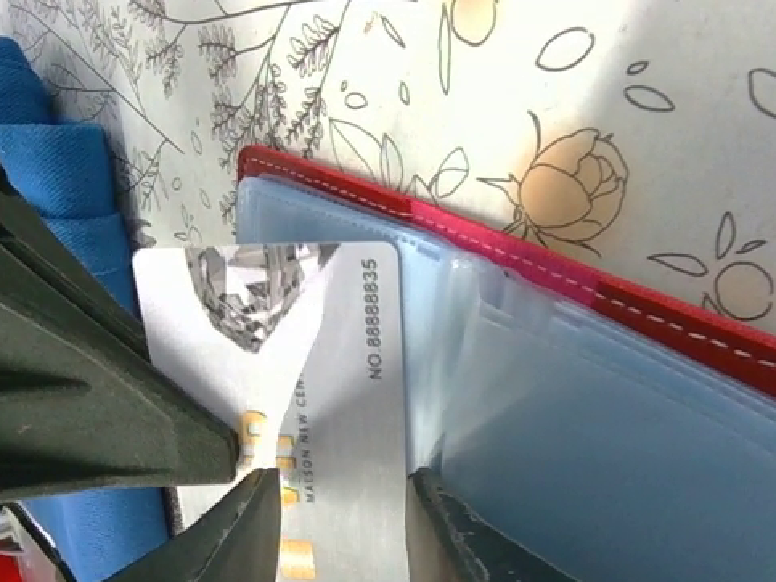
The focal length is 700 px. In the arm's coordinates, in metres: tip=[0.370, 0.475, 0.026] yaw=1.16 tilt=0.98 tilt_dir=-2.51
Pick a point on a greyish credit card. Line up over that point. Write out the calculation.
Greyish credit card: pixel (270, 315)
Where the gripper would land: (348, 474)
Offset right in the picture ≈ -0.014 m
Offset up in the picture ≈ 0.034 m
Picture right, in the arm's axes = (cos(yaw), sin(yaw)) = (cos(1.16), sin(1.16)) = (0.399, 0.917)
Picture up, in the arm's axes = (-sin(yaw), cos(yaw)) = (-0.917, 0.399)
Move = offset right · picture right + offset up · picture up = -0.014 · (0.399, 0.917) + 0.034 · (-0.917, 0.399) = (-0.037, 0.001) m
Goal = tip + move = (0.370, 0.475) + (-0.037, 0.001) = (0.333, 0.476) m
Length of the move = √((-0.037)² + 0.001²) = 0.037 m
Lined up to begin with (within 0.02 m)? 0.037 ≥ 0.02, so no
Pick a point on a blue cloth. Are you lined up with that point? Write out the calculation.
Blue cloth: pixel (105, 524)
Where the gripper would land: (348, 474)
Offset right in the picture ≈ -0.150 m
Offset up in the picture ≈ -0.093 m
Picture right, in the arm's axes = (cos(yaw), sin(yaw)) = (cos(1.16), sin(1.16)) = (0.399, 0.917)
Picture up, in the arm's axes = (-sin(yaw), cos(yaw)) = (-0.917, 0.399)
Move = offset right · picture right + offset up · picture up = -0.150 · (0.399, 0.917) + (-0.093) · (-0.917, 0.399) = (0.025, -0.175) m
Goal = tip + move = (0.370, 0.475) + (0.025, -0.175) = (0.395, 0.300) m
Length of the move = √(0.025² + (-0.175)²) = 0.177 m
Lined up (within 0.02 m)? 0.177 ≥ 0.02, so no
